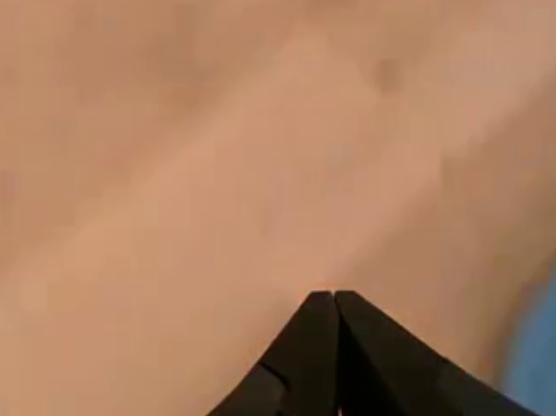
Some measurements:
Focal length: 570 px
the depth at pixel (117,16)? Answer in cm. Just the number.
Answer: 28.3
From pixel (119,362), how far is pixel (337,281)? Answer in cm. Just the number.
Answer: 10.2
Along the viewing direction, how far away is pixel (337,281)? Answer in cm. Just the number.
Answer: 25.5
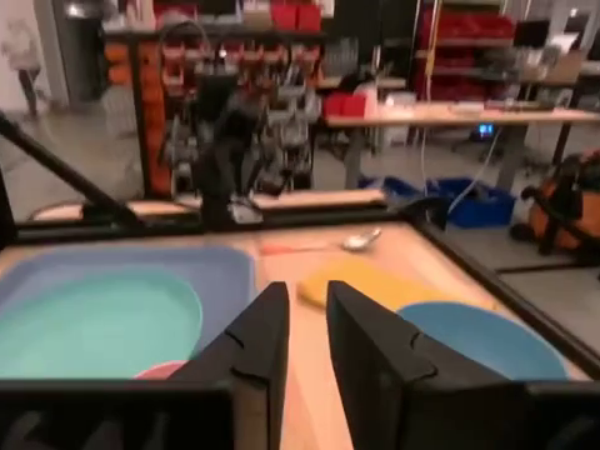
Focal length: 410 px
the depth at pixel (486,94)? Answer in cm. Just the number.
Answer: 356.4
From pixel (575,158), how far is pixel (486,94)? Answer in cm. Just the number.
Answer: 141.9
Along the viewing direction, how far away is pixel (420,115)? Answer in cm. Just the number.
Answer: 251.6
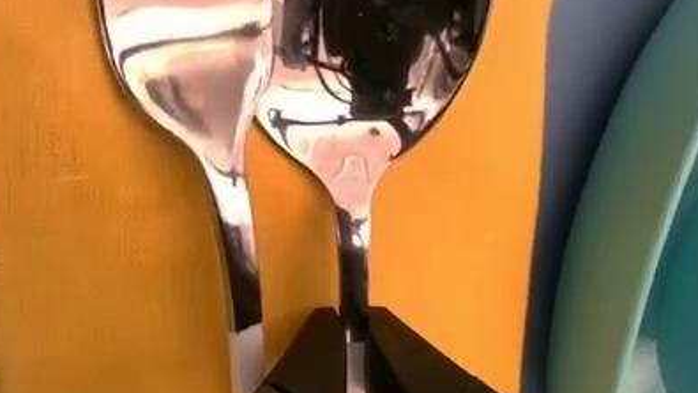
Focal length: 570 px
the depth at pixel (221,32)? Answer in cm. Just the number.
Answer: 9.1
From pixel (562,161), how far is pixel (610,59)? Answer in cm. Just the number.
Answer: 3.5
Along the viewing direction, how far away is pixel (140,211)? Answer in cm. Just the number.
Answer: 9.1
